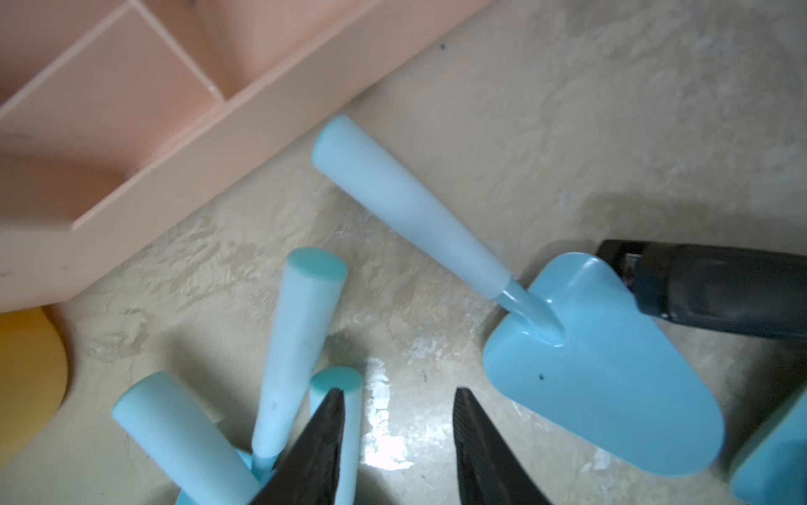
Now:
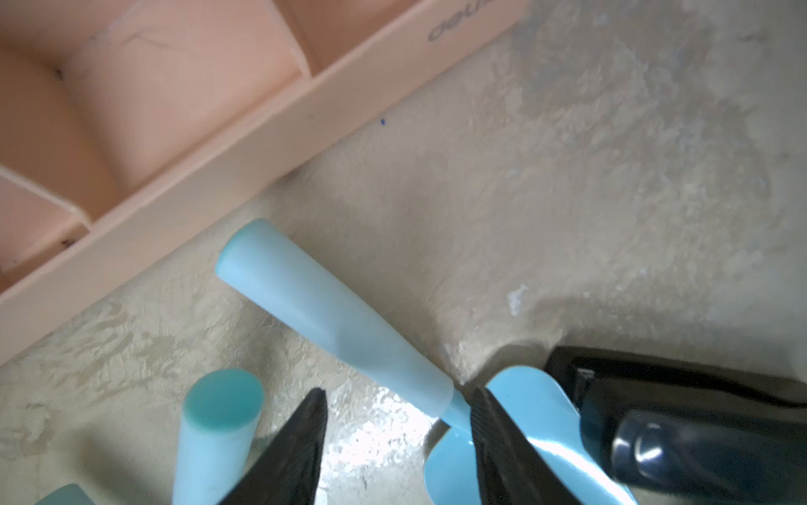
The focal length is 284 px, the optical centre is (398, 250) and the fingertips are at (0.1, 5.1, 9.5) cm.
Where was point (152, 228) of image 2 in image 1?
[261, 122]
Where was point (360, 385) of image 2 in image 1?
[421, 282]
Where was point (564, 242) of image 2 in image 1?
[608, 144]
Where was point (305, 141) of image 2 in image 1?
[384, 52]
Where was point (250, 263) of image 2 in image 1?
[340, 148]
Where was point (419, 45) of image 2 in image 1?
out of view
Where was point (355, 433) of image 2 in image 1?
[416, 329]
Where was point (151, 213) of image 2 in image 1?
[269, 96]
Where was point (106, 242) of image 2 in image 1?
[232, 124]
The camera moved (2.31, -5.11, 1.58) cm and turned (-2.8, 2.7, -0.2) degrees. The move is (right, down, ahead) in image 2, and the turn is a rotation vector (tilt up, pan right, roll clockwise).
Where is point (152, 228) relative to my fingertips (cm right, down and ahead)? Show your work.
Same point in image 1: (261, 122)
Lens distortion: small
Corrected for the turn = (261, 122) rotated by (2.8, -2.7, 0.2) degrees = (241, 101)
Shift in y = 101 - 228 = -127 px
Pixels from centre = 101 - 250 = -149 px
Depth = (focal length · move down - pixels from centre · move ahead) / shift = (284 · (-5.11) - (-149) · 1.58) / (-127) = (-1451.24 - (-235.42)) / (-127) = -1215.82 / (-127) = 9.6 cm
Right of the camera = (x - centre x) · depth / focal length = (152 - 398) · 9.6 / 284 = -8.3 cm
Down from the camera = (y - centre y) · depth / focal length = (228 - 250) · 9.6 / 284 = -0.7 cm
From the fingertips = (right, down, depth) - fingertips = (-8.3, -0.7, 9.6) - (0.1, 5.1, 9.5) = (-8.4, -5.8, 0.1) cm
Would the fingertips close on that exact spot? no
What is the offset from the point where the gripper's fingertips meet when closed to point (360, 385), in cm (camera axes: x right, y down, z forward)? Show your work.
Same point in image 1: (421, 282)
Lens distortion: small
Corrected for the turn = (421, 282) rotated by (2.8, -2.7, 0.2) degrees = (407, 268)
Shift in y = 268 - 385 = -117 px
Pixels from centre = 268 - 250 = 18 px
Depth = (focal length · move down - pixels from centre · move ahead) / shift = (284 · (-5.11) - 18 · 1.58) / (-117) = (-1451.24 - 28.44) / (-117) = -1479.68 / (-117) = 12.6 cm
Right of the camera ≈ -1.7 cm
Down from the camera ≈ 5.6 cm
From the fingertips = (right, down, depth) - fingertips = (-1.7, 5.6, 12.6) - (0.1, 5.1, 9.5) = (-1.8, 0.5, 3.1) cm
Would the fingertips close on that exact spot? no
